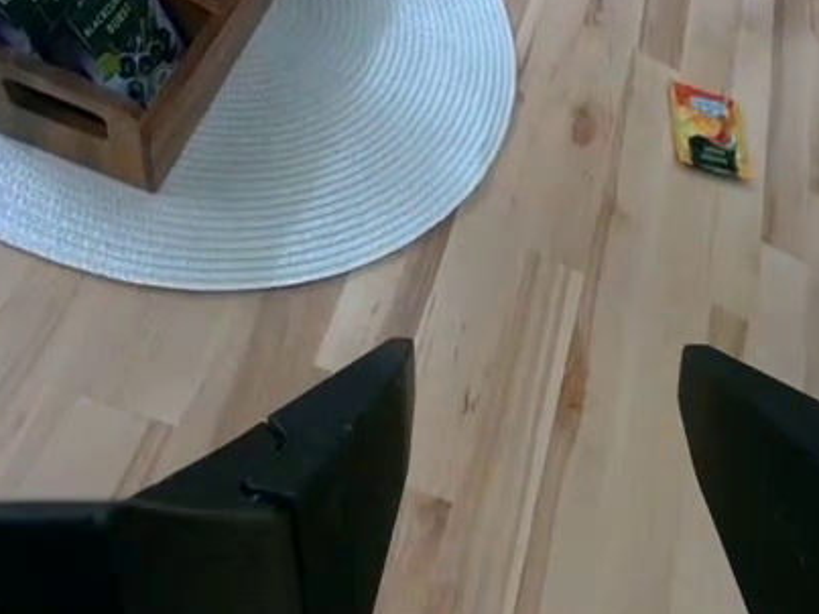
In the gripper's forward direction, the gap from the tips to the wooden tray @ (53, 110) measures 19.8cm.
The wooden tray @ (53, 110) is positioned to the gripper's left.
